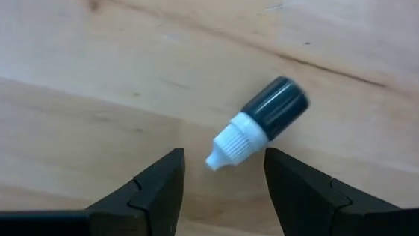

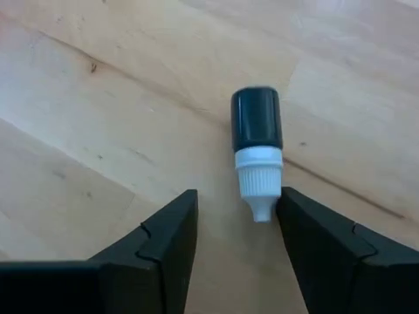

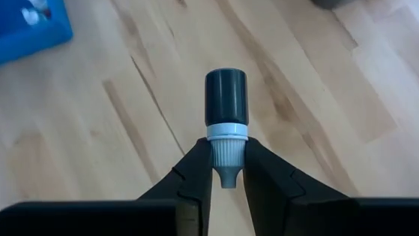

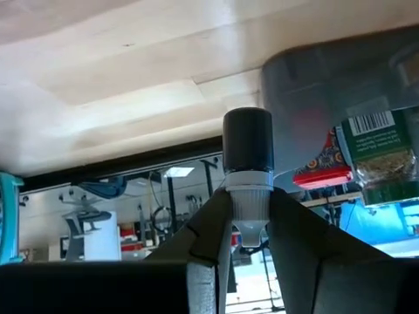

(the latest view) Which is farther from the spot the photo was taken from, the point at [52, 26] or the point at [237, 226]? The point at [52, 26].
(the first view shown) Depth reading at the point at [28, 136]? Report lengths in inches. 4.0 inches.
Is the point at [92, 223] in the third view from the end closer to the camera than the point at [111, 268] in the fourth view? No.
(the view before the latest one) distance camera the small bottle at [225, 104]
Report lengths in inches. 3.9 inches.
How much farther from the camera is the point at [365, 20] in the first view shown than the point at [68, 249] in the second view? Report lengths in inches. 1.0 inches.
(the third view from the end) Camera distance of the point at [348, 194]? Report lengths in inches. 3.7 inches.
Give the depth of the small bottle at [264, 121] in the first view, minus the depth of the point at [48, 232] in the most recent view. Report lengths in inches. -188.0 inches.
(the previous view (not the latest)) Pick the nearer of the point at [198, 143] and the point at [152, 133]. The point at [198, 143].
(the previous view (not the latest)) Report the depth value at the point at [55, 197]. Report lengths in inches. 10.7 inches.
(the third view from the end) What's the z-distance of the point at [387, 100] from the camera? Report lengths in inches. 3.9 inches.
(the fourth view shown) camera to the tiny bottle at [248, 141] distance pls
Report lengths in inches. 3.9 inches.
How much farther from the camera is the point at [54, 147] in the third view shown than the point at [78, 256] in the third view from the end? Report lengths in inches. 7.2 inches.
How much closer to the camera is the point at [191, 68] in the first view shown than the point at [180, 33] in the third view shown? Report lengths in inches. 6.8 inches.
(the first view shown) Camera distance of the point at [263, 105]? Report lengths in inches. 3.9 inches.
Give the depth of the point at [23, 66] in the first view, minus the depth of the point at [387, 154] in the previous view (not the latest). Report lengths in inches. -6.3 inches.
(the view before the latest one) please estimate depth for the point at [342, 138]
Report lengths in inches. 10.4 inches.
